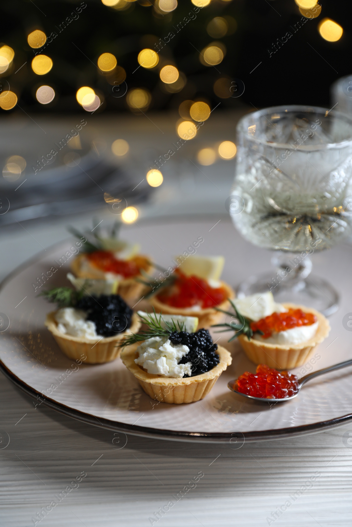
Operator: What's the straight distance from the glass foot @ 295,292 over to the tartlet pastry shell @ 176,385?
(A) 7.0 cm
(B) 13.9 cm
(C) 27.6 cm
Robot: B
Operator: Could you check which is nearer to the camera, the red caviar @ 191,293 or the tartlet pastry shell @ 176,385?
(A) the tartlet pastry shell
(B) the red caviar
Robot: A
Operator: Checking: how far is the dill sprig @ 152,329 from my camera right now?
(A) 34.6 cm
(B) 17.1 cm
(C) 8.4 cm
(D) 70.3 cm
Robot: A
